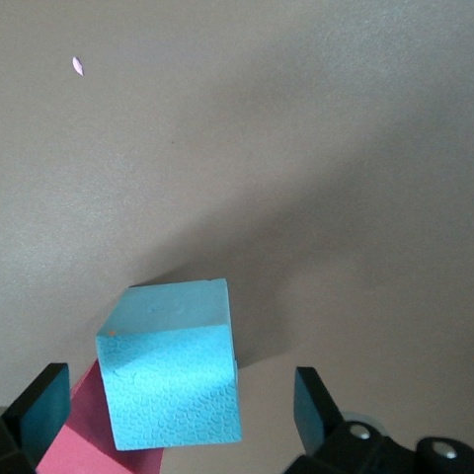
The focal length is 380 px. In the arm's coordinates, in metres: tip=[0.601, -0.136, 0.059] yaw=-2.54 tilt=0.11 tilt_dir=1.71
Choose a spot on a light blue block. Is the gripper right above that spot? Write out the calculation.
Light blue block: pixel (165, 340)
Going straight down, the gripper lands at: (183, 381)
Gap right in the image ≈ -0.007 m
Gap up in the image ≈ 0.020 m
Image right, in the arm's axes = (cos(yaw), sin(yaw)) = (cos(-2.54), sin(-2.54)) = (-0.824, -0.566)
Image up, in the arm's axes = (-sin(yaw), cos(yaw)) = (0.566, -0.824)
Move = gap right × image right + gap up × image up = -0.007 × (-0.824, -0.566) + 0.020 × (0.566, -0.824) = (0.017, -0.013) m
Target = tip + move = (0.601, -0.136) + (0.017, -0.013) = (0.618, -0.149) m
Distance to move = √(0.017² + (-0.013)²) = 0.021 m
Lined up (within 0.02 m)? 0.021 ≥ 0.02, so no
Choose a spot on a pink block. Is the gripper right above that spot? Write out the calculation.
Pink block: pixel (83, 448)
Going straight down, the gripper lands at: (183, 381)
Gap right in the image ≈ -0.050 m
Gap up in the image ≈ -0.038 m
Image right, in the arm's axes = (cos(yaw), sin(yaw)) = (cos(-2.54), sin(-2.54)) = (-0.824, -0.566)
Image up, in the arm's axes = (-sin(yaw), cos(yaw)) = (0.566, -0.824)
Move = gap right × image right + gap up × image up = -0.050 × (-0.824, -0.566) + (-0.038) × (0.566, -0.824) = (0.020, 0.060) m
Target = tip + move = (0.601, -0.136) + (0.020, 0.060) = (0.621, -0.076) m
Distance to move = √(0.020² + 0.060²) = 0.063 m
Lined up (within 0.02 m)? 0.063 ≥ 0.02, so no
